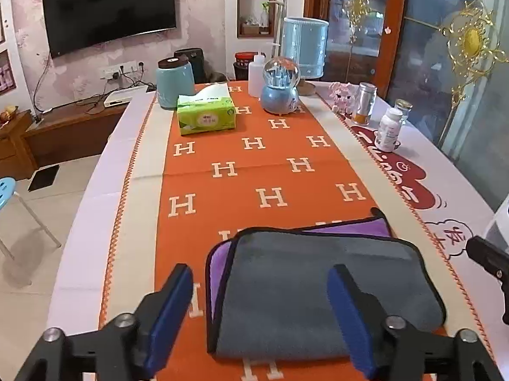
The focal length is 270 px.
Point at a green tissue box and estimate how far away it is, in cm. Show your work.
Location: (207, 114)
Edges: (176, 113), (234, 104)
Size in pixels = sqrt((234 - 176)^2 + (113 - 104)^2) = 59 px
Physical size: about 13.2 cm
Distance = focal length * physical size / size in pixels = 270 * 13.2 / 59 = 60.4 cm
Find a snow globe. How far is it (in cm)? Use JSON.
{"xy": [280, 85], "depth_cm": 64.3}
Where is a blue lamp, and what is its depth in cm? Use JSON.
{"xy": [304, 48], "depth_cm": 67.8}
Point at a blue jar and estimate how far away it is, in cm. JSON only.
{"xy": [175, 79], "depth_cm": 64.3}
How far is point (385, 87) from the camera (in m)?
0.841
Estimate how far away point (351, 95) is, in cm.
67.9
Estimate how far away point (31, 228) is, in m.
1.289
